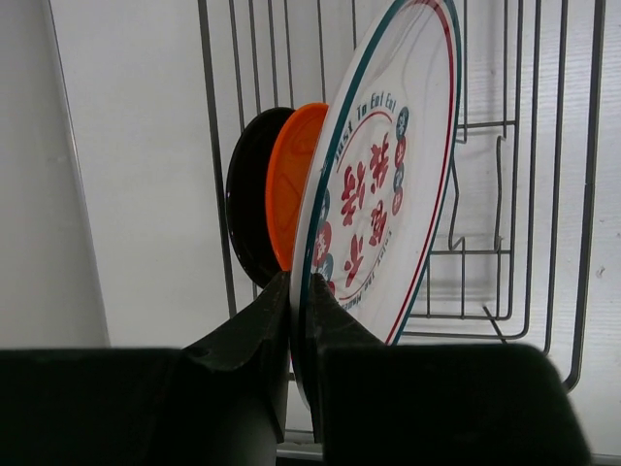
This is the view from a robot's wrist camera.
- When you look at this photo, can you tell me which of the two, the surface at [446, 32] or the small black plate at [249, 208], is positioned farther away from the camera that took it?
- the small black plate at [249, 208]
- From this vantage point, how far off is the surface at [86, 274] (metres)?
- 0.483 meters
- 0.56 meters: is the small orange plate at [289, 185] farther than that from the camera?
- nope
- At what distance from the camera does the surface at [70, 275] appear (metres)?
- 0.477 meters
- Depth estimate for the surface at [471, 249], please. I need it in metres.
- 0.354 meters
